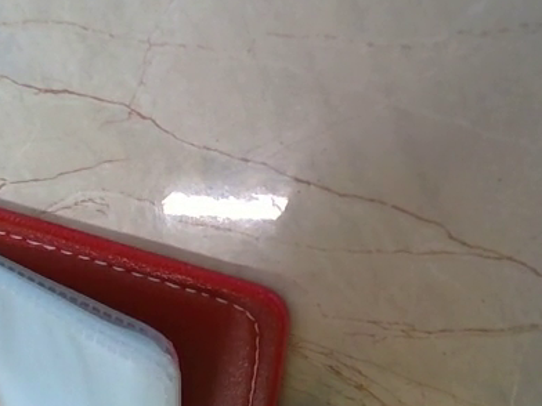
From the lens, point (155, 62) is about 6.9 cm away.
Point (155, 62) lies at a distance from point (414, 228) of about 3.8 cm.
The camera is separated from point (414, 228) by 6.7 cm.
